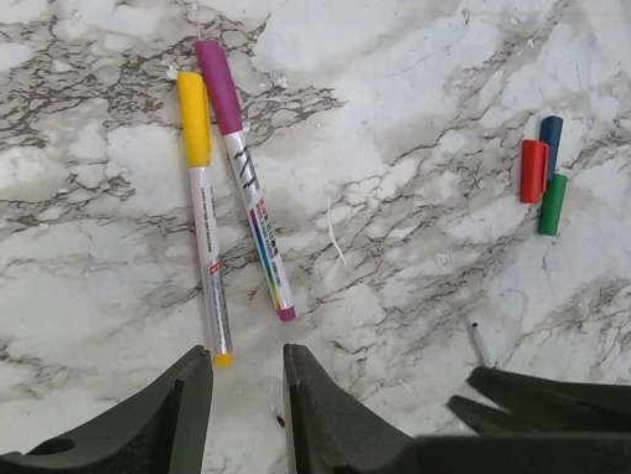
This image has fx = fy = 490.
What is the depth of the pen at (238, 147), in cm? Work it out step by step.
True size: about 14.0 cm
Edge pixels: (207, 40), (290, 319)
Apparent size = sqrt((290 - 207)^2 + (319 - 40)^2) = 291 px
Depth = focal length * true size / apparent size = 490 * 14.0 / 291 = 23.6 cm
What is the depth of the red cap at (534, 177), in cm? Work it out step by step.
True size: about 4.0 cm
Edge pixels: (533, 203), (536, 141)
Apparent size = sqrt((536 - 533)^2 + (203 - 141)^2) = 62 px
Depth = focal length * true size / apparent size = 490 * 4.0 / 62 = 31.6 cm
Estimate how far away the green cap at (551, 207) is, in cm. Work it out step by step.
True size: about 4.1 cm
Edge pixels: (546, 235), (558, 174)
Apparent size = sqrt((558 - 546)^2 + (235 - 174)^2) = 62 px
Depth = focal length * true size / apparent size = 490 * 4.1 / 62 = 32.4 cm
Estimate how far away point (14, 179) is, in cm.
20.4
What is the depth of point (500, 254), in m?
0.330
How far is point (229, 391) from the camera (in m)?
0.261
